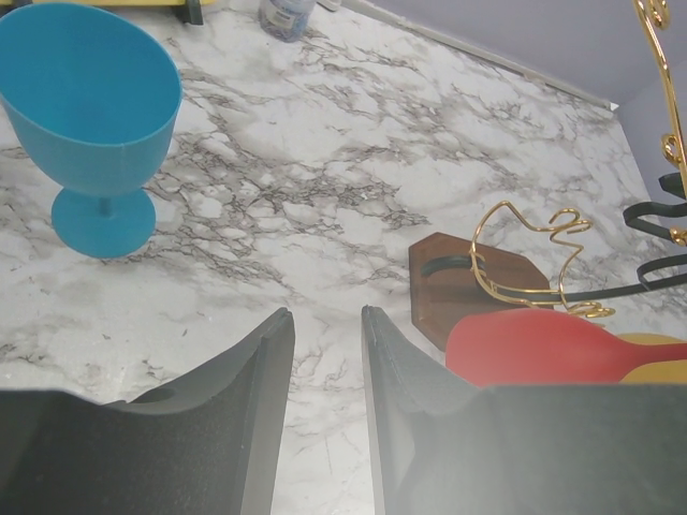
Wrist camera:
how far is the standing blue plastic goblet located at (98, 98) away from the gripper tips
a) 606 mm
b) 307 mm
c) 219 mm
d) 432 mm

c)

